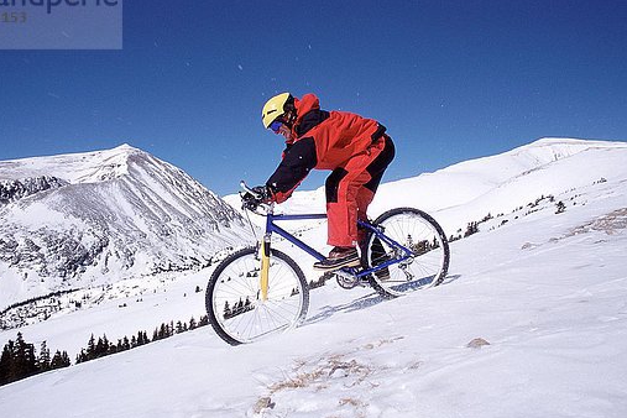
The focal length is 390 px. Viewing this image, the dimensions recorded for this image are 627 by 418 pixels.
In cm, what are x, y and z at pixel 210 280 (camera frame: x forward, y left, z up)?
(489, 129, -89)

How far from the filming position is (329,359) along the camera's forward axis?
3354mm

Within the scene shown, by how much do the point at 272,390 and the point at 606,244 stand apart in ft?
18.1

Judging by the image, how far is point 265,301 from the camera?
16.8 ft

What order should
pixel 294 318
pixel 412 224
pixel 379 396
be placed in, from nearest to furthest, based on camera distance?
1. pixel 379 396
2. pixel 294 318
3. pixel 412 224

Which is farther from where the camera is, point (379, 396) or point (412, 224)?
point (412, 224)

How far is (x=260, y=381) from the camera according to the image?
316cm

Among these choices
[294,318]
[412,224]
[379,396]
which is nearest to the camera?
[379,396]

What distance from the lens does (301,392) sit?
275cm

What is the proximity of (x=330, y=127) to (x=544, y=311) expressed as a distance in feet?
10.3

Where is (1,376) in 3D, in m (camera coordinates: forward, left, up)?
(37.44, 30.10, -16.16)

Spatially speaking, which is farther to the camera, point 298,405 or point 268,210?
point 268,210

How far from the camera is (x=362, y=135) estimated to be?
5523 millimetres

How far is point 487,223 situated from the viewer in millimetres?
21480

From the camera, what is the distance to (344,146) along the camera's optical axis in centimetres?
538

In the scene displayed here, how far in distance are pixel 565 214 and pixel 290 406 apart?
11.7 meters

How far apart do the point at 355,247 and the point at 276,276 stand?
1.18m

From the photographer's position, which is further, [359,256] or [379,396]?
[359,256]

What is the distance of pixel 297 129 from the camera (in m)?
5.19

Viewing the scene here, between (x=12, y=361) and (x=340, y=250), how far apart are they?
46.1m

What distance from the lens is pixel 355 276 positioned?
5553mm

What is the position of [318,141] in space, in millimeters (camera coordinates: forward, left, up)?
(4997, -60, 863)

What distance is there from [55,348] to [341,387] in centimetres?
6105
